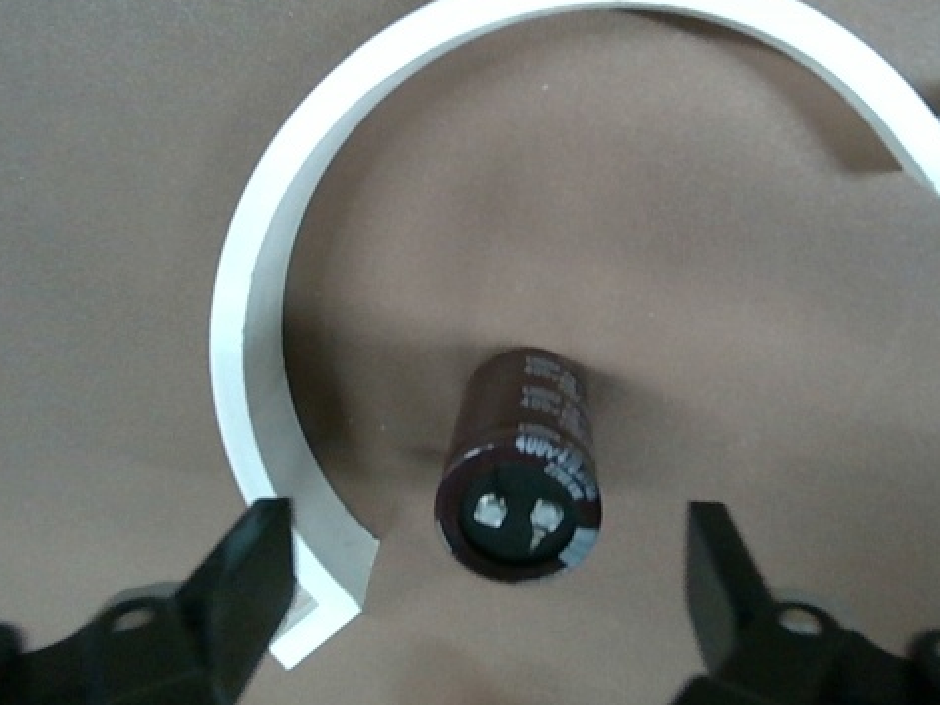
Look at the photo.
Operator: Can you tell how far the capacitor at pixel column 526, row 469 is from the camera?
Robot: Around 13.6 centimeters.
Operator: In the wrist image, what vertical offset does the capacitor at pixel column 526, row 469 have from the end effector's pointing axis?
Robot: Up by 2.9 centimeters.
Operator: sideways and vertical correction to aim the gripper at the white clamp at pixel column 494, row 6?
Robot: Right by 0.3 centimeters, up by 11.0 centimeters.
Operator: how far sideways is the capacitor at pixel column 526, row 469 from the tool tip
Robot: Right by 0.8 centimeters.
Operator: Please report the distance between the lens and the white clamp at pixel column 494, row 6.
Robot: Around 13.7 centimeters.
